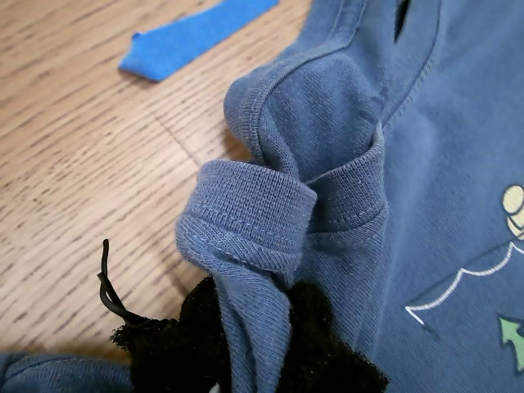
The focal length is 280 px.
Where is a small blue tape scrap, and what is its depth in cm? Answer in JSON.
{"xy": [197, 37], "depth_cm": 10.7}
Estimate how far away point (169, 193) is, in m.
0.09
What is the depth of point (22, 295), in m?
0.08
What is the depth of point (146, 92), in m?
0.10
